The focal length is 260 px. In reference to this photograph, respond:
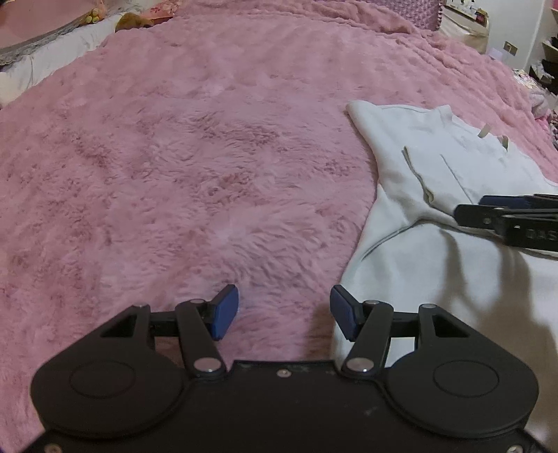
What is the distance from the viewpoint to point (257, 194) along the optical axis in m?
0.213

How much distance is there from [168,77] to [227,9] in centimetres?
122.4

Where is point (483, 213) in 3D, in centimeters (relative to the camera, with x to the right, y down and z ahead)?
(16.8, -1.2, 17.4)

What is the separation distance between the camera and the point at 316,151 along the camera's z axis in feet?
0.841

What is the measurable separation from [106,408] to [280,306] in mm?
126

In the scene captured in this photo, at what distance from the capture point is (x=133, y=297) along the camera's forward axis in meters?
0.141

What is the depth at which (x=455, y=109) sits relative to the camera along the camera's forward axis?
0.411 metres

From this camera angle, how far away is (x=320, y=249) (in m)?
0.187

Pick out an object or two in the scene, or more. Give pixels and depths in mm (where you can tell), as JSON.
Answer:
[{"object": "white pillow", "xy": [59, 52]}, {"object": "fluffy pink blanket", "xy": [181, 167], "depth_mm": 226}]

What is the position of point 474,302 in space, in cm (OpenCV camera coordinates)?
(15.3, 6.1, 16.5)

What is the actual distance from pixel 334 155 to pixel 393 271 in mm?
134

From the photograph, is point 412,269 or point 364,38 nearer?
point 412,269

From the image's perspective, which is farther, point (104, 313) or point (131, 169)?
point (131, 169)

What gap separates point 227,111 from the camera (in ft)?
0.957

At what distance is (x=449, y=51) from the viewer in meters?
0.916

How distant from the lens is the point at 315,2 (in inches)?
43.14

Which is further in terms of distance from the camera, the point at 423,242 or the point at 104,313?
the point at 423,242

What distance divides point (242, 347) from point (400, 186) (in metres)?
0.192
